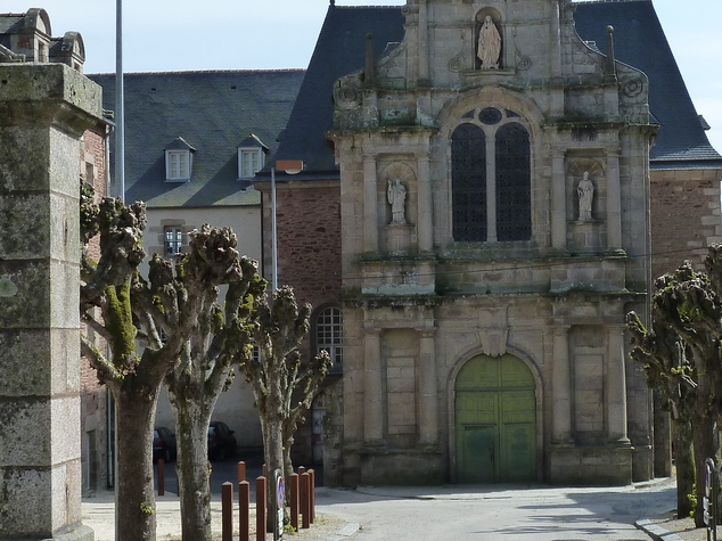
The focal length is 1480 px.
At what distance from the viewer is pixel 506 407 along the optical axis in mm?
36595

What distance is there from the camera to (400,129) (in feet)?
118

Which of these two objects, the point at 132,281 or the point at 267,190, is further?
the point at 267,190

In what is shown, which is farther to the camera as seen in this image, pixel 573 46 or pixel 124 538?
pixel 573 46

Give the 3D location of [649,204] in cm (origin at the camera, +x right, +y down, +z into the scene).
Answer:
(755, -173, 3840)

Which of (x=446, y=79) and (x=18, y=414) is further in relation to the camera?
(x=446, y=79)

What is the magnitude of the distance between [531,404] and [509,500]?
5405 millimetres

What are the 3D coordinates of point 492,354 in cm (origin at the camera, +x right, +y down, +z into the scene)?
(327, 209, 3667)

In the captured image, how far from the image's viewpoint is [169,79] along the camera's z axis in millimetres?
50150

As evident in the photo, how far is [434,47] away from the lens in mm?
36648

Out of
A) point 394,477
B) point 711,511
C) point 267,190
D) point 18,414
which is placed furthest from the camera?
point 267,190

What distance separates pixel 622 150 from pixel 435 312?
6.15 metres

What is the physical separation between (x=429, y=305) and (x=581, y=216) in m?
4.33

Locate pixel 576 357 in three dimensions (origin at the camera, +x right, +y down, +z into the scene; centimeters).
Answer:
(530, 213, 3624)

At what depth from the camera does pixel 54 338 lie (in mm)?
7219

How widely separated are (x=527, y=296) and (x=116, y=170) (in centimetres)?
2121

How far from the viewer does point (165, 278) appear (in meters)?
16.0

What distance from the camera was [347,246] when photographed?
3667cm

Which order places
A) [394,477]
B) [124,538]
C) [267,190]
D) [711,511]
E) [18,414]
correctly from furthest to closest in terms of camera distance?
1. [267,190]
2. [394,477]
3. [711,511]
4. [124,538]
5. [18,414]

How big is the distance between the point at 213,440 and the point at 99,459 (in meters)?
10.4

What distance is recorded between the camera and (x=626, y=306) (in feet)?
118

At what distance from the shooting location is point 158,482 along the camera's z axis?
35803 mm

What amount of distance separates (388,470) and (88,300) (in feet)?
80.6
